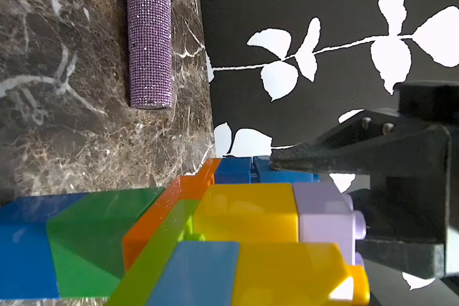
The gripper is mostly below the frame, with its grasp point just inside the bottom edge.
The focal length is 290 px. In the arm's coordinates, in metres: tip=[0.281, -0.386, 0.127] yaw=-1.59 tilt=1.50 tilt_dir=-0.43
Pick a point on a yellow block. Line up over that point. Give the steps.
Yellow block: pixel (248, 213)
Where the gripper would land: (239, 299)
Error right in the image ≈ -0.006 m, ignoring height (the point only appears right of the landing spot because of the viewpoint)
Error up in the image ≈ 0.025 m
Image right, in the arm's axes = (cos(yaw), sin(yaw)) = (cos(-1.59), sin(-1.59)) = (-0.019, -1.000)
Image up, in the arm's axes = (-sin(yaw), cos(yaw)) = (1.000, -0.019)
Move = error right × image right + error up × image up = -0.006 × (-0.019, -1.000) + 0.025 × (1.000, -0.019) = (0.025, 0.006) m
Goal = tip + move = (0.281, -0.386) + (0.025, 0.006) = (0.306, -0.380) m
Length of the move = √(0.025² + 0.006²) = 0.026 m
Lined up to begin with (within 0.02 m)? 0.026 ≥ 0.02, so no
